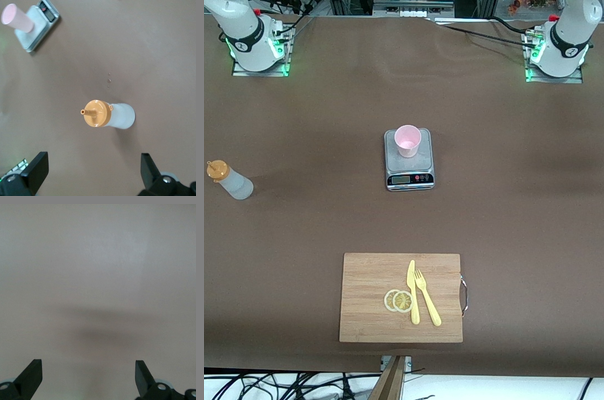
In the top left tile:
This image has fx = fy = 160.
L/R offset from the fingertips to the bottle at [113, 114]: 26 mm to the right.
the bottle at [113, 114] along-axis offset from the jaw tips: 155 mm.
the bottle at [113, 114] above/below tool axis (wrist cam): 9 mm up.
